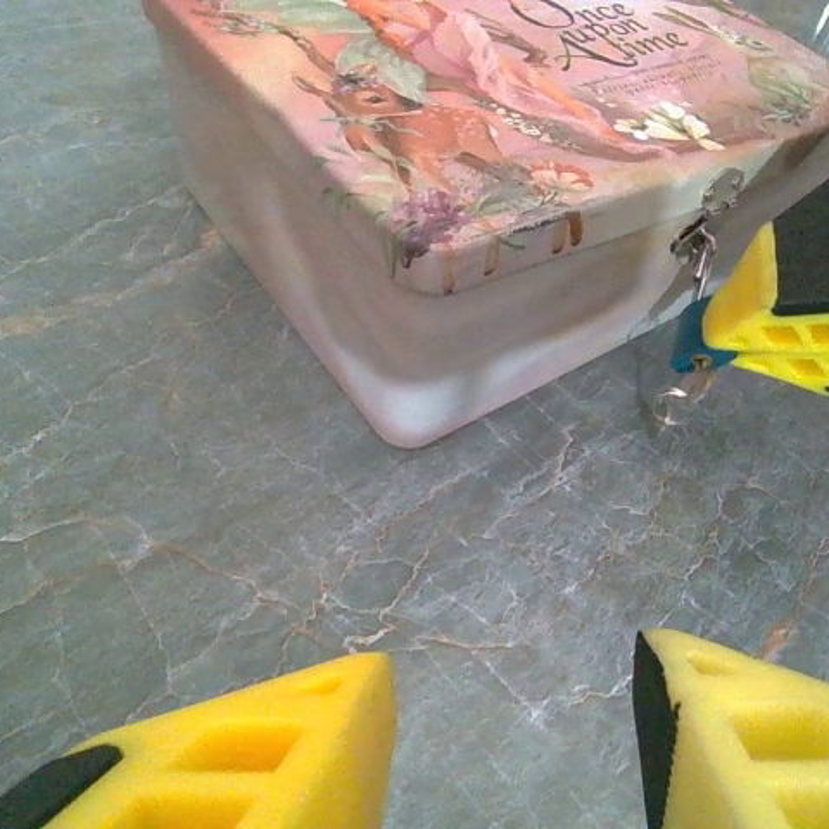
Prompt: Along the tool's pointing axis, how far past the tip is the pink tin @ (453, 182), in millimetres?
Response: About 122 mm.

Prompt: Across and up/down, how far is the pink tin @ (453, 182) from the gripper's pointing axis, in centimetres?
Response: Go 1.7 cm left and 4.9 cm up.

